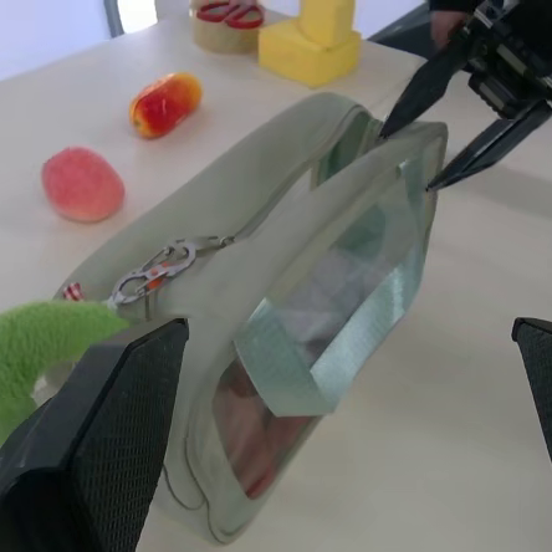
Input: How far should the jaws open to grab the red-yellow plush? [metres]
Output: About 0.047 m
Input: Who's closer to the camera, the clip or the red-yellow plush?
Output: The clip
